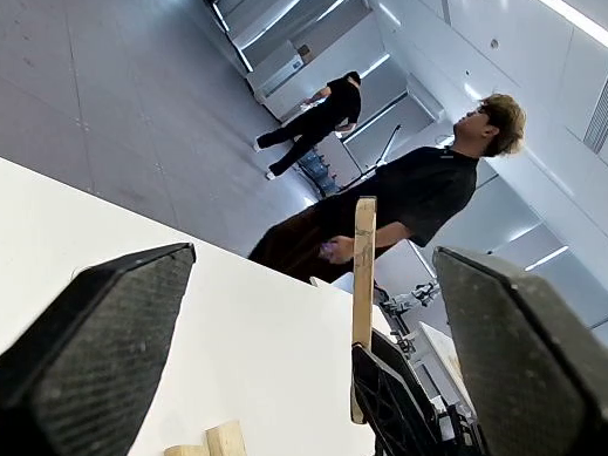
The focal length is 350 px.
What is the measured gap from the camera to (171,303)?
9.1 cm

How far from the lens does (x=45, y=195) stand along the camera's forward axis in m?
0.399

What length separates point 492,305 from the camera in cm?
6.5

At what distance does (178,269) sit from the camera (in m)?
0.091

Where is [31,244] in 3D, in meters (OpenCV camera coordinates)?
(-0.260, 0.016, 0.353)

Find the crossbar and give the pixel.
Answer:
(362, 271)

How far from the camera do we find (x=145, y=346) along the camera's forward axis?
0.255ft

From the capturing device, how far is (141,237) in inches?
19.01

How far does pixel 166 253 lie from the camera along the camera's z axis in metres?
0.084

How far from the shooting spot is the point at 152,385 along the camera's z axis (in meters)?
0.090

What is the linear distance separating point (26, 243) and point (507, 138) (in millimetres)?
1292

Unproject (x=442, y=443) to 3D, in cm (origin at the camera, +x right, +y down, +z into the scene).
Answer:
(8.3, 12.9, 20.6)
